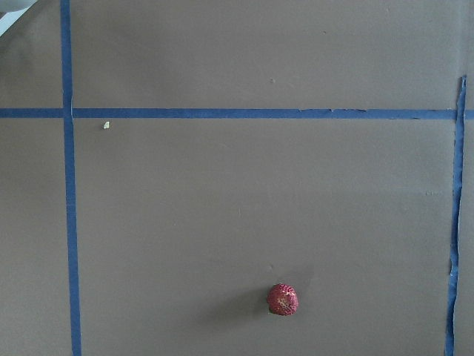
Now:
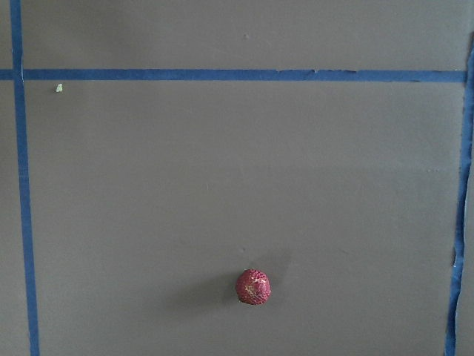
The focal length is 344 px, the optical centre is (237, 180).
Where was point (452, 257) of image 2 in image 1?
[449, 267]
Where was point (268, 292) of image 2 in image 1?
[297, 303]
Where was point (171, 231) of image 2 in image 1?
[207, 250]
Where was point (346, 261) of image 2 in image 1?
[361, 273]
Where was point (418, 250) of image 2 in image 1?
[420, 261]
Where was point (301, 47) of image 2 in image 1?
[320, 90]
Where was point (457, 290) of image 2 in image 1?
[453, 295]
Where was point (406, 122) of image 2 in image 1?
[408, 153]
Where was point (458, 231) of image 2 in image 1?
[453, 244]
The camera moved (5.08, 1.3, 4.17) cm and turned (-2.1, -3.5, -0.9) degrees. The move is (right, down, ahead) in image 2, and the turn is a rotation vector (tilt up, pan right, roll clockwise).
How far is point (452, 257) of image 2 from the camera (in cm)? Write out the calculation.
Same point in image 1: (449, 267)
Lens distortion: small
With the camera's turn undone = (449, 267) rotated by (2.1, 3.5, 0.9) degrees = (476, 261)
Disparity in x = 476 - 452 = 24 px
Pixels from centre = 476 - 237 = 239 px
Depth = (focal length * move right - pixels from centre * move ahead) / disparity = (344 * 5.08 - 239 * 4.17) / 24 = (1747.52 - 996.63) / 24 = 750.89 / 24 = 31.3 cm
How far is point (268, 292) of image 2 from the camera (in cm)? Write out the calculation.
Same point in image 1: (297, 303)
Lens distortion: small
With the camera's turn undone = (297, 303) rotated by (2.1, 3.5, 0.9) degrees = (316, 291)
Disparity in x = 316 - 268 = 48 px
Pixels from centre = 316 - 237 = 79 px
Depth = (focal length * move right - pixels from centre * move ahead) / disparity = (344 * 5.08 - 79 * 4.17) / 48 = (1747.52 - 329.43) / 48 = 1418.09 / 48 = 29.5 cm
